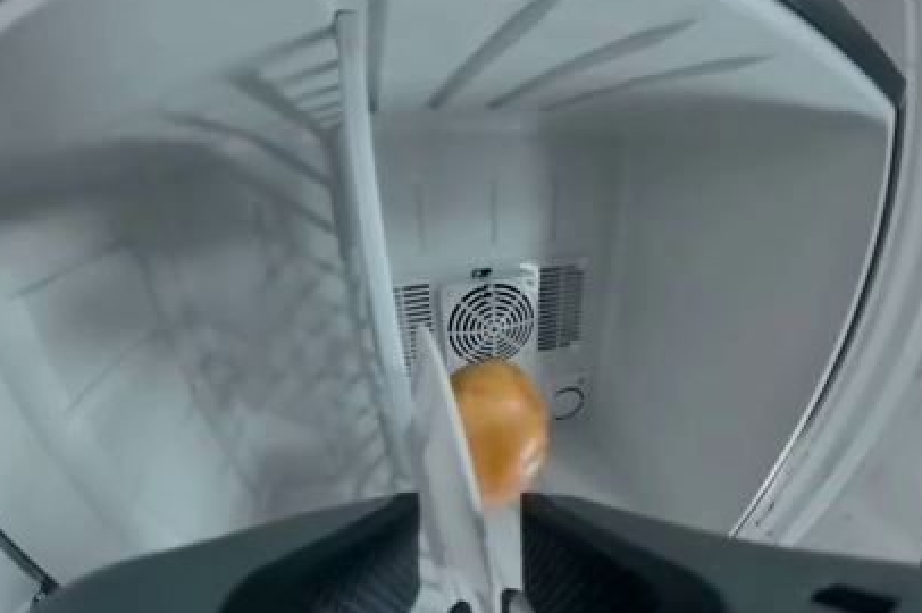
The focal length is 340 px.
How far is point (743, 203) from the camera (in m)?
0.188
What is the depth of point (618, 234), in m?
0.307
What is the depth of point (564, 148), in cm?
26.3
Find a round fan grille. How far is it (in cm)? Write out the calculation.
Pixel: (491, 323)
Edges: (448, 322), (534, 322)
Apparent size = 534 - 448 = 86 px
Actual size ≈ 8.2 cm
Depth = focal length · actual size / apparent size = 340 · 8.2 / 86 = 32.4 cm
